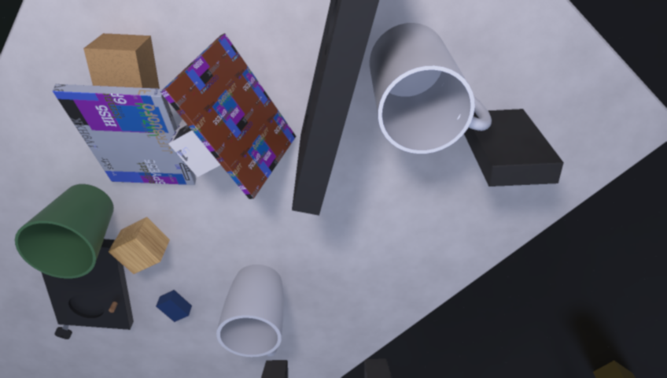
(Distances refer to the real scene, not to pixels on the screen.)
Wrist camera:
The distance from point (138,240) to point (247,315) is 15 centimeters.
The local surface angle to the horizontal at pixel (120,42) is 90 deg.
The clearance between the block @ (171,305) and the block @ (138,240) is 8 centimeters.
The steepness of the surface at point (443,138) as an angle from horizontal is 90 deg.
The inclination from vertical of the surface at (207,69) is 26 deg.
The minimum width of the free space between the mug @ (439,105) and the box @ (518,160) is 2 centimeters.
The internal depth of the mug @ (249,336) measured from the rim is 9 centimeters.
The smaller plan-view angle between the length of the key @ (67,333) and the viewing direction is 31 deg.
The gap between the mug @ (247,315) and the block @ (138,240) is 9 centimeters.
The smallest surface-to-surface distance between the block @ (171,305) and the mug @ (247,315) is 8 centimeters.
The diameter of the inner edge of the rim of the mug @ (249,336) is 7 centimeters.
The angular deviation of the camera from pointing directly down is 35 deg.
